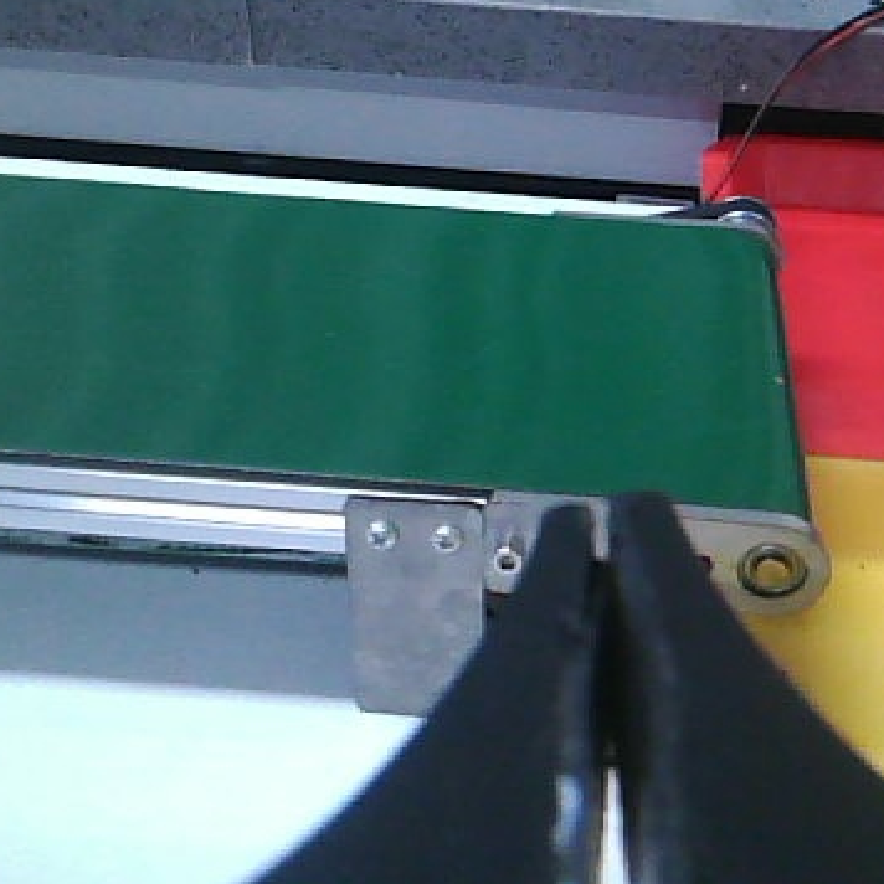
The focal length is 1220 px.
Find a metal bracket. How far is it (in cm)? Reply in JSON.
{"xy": [413, 550], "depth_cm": 29.1}
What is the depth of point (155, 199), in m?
0.415
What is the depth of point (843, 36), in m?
0.539
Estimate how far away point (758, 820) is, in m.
0.065
